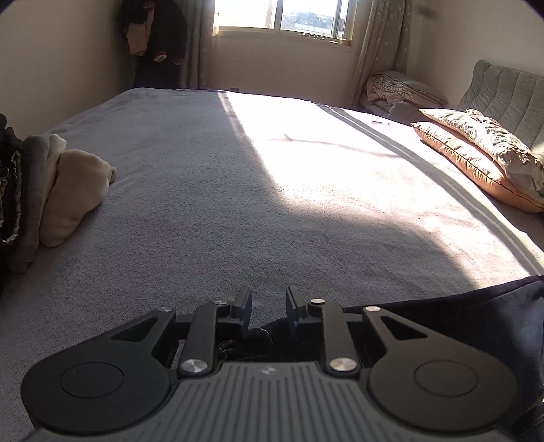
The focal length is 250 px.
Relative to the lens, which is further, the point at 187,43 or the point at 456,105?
the point at 187,43

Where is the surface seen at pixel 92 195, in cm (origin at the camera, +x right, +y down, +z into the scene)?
(-25.5, -5.1, 30.3)

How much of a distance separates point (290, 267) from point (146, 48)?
7.061 feet

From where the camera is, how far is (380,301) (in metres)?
0.260

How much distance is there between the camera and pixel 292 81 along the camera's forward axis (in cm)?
201.0

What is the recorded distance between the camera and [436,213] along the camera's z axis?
0.443m

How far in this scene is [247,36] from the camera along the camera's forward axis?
175.6 centimetres

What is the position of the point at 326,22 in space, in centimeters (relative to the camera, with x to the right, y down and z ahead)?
(56.2, -199.2, 177.3)

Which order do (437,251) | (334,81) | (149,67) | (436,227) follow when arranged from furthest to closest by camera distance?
1. (334,81)
2. (149,67)
3. (436,227)
4. (437,251)

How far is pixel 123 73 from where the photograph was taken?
1.630 meters

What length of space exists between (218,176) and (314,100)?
2.052 meters

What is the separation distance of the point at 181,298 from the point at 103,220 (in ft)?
0.621

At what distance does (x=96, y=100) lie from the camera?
1.418 metres

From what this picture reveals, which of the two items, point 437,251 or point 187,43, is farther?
point 187,43

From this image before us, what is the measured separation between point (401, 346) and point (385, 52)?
2.550 meters

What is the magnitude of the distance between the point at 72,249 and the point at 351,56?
2468mm

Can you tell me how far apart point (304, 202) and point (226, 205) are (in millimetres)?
126

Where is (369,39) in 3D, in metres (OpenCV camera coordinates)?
(0.887, -1.662, 1.599)

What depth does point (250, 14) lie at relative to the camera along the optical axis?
1.711 m

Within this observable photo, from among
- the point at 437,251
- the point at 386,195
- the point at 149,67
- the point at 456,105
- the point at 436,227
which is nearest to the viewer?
the point at 437,251

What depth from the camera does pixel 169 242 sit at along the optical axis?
297 mm

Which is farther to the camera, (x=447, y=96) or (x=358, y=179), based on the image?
(x=447, y=96)

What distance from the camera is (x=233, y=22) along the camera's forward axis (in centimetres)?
174.5
